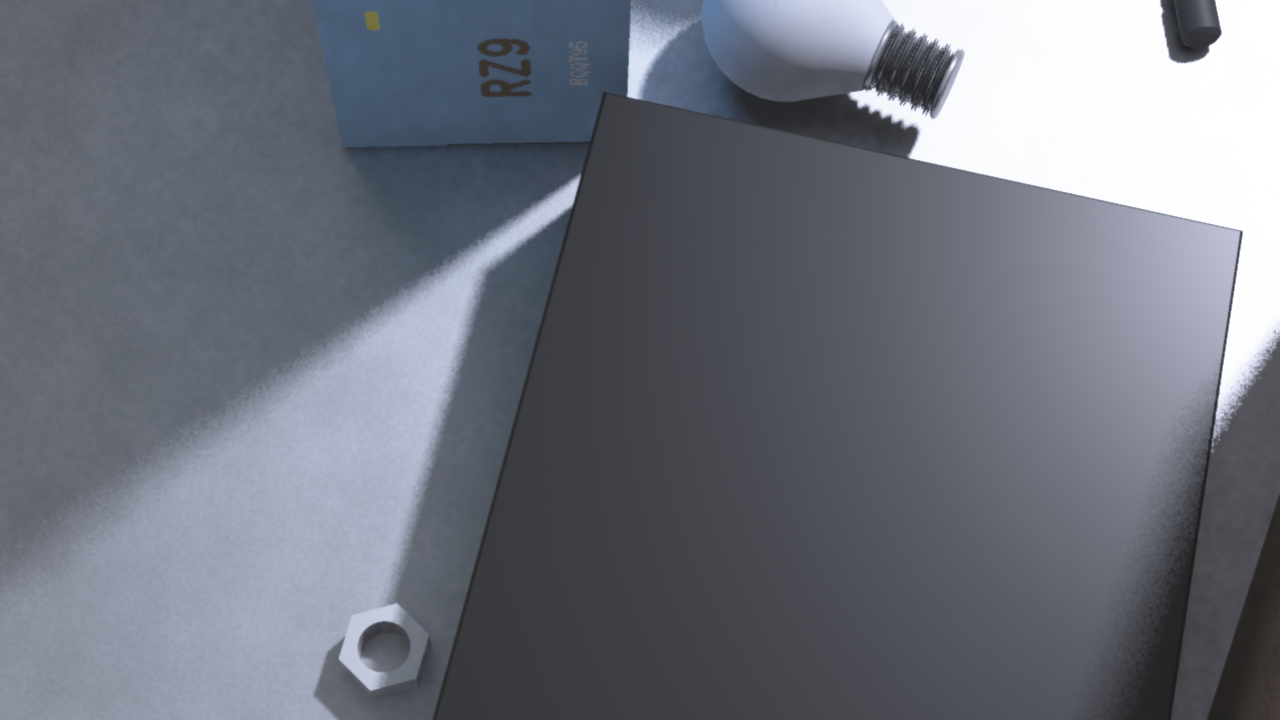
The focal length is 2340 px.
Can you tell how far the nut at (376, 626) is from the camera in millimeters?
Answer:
The nut at (376, 626) is at a depth of 471 millimeters.
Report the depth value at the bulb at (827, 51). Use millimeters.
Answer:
The picture puts the bulb at (827, 51) at a depth of 498 millimeters.
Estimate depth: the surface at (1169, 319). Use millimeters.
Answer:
The distance from the camera to the surface at (1169, 319) is 460 millimeters.
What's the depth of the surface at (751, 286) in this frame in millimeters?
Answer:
The distance between the lens and the surface at (751, 286) is 461 millimeters.
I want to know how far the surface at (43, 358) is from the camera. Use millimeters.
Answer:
Seen from the camera, the surface at (43, 358) lies at a depth of 498 millimeters.
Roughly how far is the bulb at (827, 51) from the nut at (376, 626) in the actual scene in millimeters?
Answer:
The 3D distance between the bulb at (827, 51) and the nut at (376, 626) comes to 153 millimeters.
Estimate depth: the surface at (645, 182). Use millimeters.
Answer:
The camera depth at the surface at (645, 182) is 469 millimeters.
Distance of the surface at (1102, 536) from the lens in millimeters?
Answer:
The distance from the camera to the surface at (1102, 536) is 443 millimeters.
